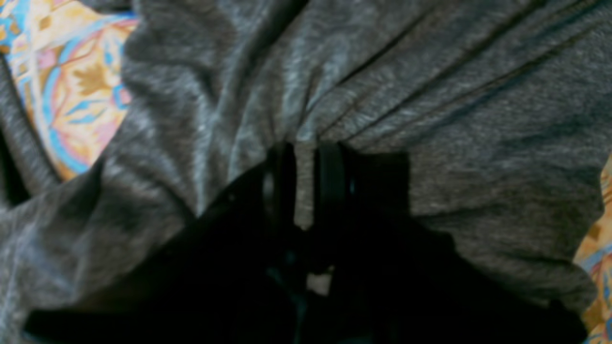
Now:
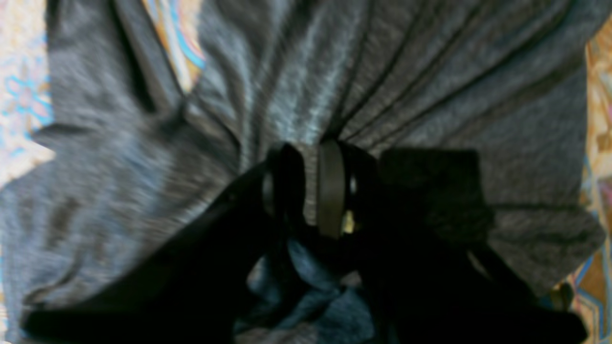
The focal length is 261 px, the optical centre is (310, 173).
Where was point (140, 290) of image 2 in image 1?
on the gripper
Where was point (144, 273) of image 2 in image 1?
on the gripper
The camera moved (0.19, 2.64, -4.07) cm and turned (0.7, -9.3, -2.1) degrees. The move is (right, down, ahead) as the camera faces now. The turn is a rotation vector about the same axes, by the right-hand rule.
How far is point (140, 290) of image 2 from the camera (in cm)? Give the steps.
Same point in image 1: it moves with the camera, so can't triangulate
Depth by eye ≈ 5.0 cm
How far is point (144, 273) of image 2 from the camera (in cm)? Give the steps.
Same point in image 1: it moves with the camera, so can't triangulate
Depth by eye ≈ 5.5 cm
